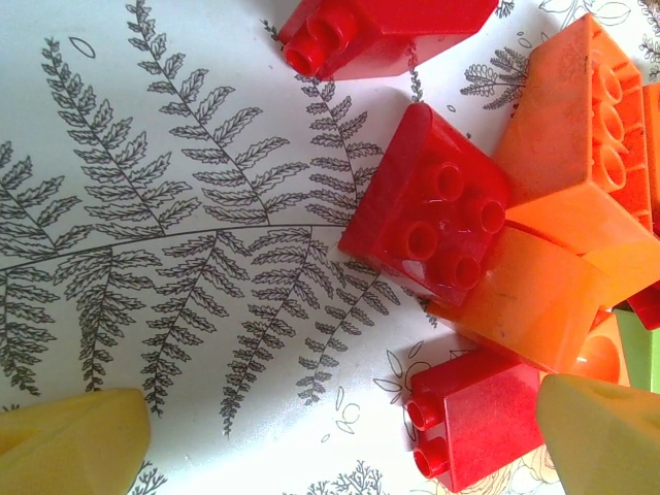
Which would a vertical shutter slit moving right-to-left across the frame expose last, the red lego near [337, 40] or the orange block near [571, 150]? Answer: the red lego
A tight bounding box around the orange block near [571, 150] must grow to also include the red lego near [337, 40]. Which side edge has to be pushed outward, the left or right one? Answer: left
Which of the red lego near [337, 40] or the orange block near [571, 150] survives longer if the picture is cropped upward from its bottom? Answer: the red lego
If this image were a map with north pointing up, which of the red lego near [337, 40] or the orange block near [571, 150] would lie further north? Answer: the red lego
